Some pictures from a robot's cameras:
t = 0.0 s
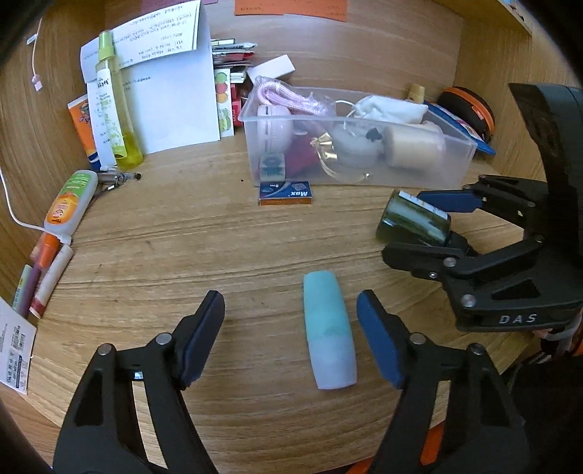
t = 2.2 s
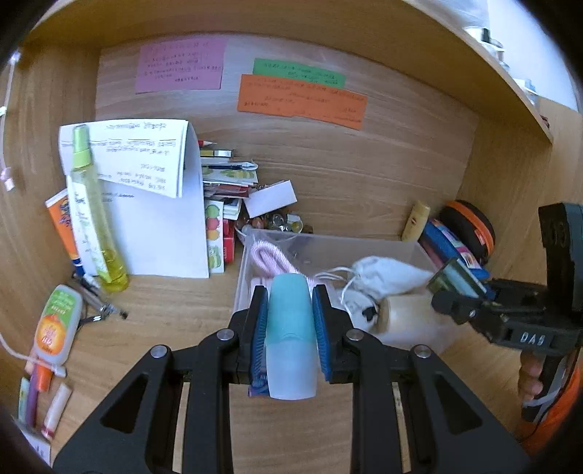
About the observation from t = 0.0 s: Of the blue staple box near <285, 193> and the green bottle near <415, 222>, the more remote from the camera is the blue staple box.
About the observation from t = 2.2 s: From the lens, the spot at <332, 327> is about 8.5 centimeters away.
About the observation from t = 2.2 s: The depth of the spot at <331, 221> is 43.6 centimeters.
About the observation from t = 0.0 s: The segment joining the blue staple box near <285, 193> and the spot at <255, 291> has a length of 9.8 centimeters.
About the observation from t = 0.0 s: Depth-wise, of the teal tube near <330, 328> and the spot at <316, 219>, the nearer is the teal tube near <330, 328>.
